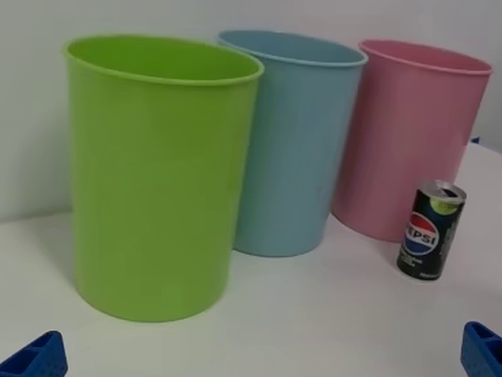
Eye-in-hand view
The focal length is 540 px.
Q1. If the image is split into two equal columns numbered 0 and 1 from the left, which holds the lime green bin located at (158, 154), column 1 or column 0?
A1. column 0

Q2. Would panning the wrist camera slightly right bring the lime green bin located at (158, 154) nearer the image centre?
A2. no

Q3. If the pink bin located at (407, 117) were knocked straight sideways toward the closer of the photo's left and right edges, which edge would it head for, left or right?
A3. right

